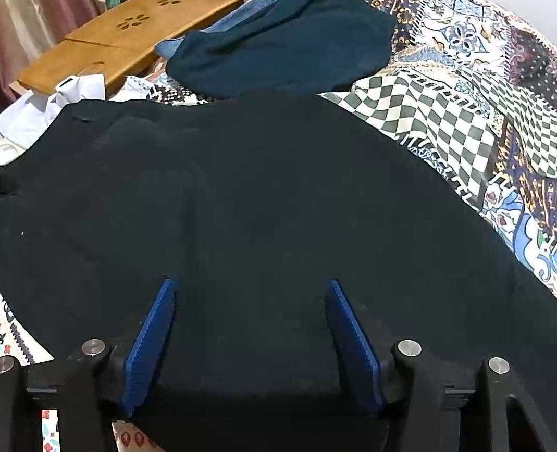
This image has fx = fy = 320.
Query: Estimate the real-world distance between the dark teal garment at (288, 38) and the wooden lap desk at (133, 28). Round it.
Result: Around 39 cm
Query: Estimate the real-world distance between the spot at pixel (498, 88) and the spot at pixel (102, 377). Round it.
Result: Around 49 cm
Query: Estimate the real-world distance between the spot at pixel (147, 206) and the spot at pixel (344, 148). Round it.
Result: Around 12 cm
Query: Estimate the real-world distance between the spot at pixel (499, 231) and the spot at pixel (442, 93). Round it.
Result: Around 15 cm
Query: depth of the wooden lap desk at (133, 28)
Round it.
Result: Around 55 cm
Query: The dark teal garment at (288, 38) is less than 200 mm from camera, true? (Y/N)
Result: N
